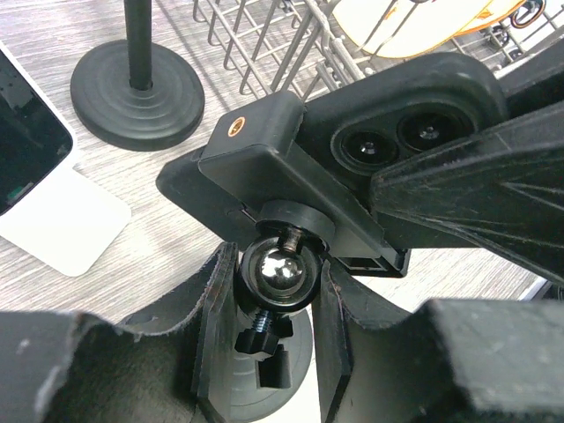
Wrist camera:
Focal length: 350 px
Compared with the fingertips, the black-cased phone at column 401, row 131 sits off to the side by 34 millimeters to the right.
Distance from the fingertips to the phone stand at column 294, row 218: 44 millimeters.
From where the picture was taken, the black-cased phone at column 401, row 131 is about 91 millimeters away.
